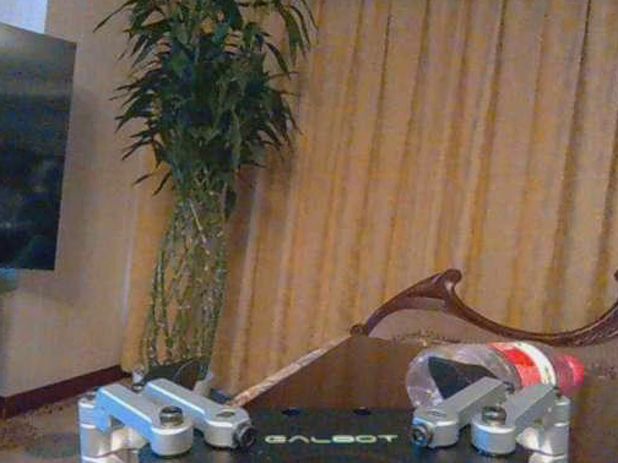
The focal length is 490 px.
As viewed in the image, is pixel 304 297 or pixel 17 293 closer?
pixel 17 293

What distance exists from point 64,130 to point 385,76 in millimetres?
1490

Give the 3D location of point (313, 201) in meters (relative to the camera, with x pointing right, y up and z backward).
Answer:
(0.021, 0.152, -2.483)

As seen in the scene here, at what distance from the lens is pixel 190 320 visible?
6.516ft

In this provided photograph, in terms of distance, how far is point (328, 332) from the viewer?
2397 mm

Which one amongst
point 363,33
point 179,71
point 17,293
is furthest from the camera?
point 363,33

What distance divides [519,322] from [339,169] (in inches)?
43.46

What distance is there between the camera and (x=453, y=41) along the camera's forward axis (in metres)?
2.328

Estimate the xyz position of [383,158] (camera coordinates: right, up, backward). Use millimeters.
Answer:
(361, 354, -2391)

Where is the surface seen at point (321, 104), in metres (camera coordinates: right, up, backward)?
(0.065, 0.646, -2.500)

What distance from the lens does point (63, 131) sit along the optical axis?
1938 millimetres

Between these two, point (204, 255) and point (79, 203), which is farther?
point (79, 203)

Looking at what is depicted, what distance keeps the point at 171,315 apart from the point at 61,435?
0.692 m

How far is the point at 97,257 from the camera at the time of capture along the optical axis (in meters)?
2.522

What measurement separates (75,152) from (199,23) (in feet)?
3.100

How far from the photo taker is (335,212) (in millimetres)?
2449

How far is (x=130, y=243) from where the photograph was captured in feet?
8.999

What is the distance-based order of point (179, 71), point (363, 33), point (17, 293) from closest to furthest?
point (179, 71) → point (17, 293) → point (363, 33)

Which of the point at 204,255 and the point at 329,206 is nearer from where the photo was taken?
the point at 204,255

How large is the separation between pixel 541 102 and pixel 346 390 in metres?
2.132

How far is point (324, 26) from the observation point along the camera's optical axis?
99.41 inches

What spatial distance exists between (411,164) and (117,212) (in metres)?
1.587

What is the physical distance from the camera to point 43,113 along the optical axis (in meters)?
1.899
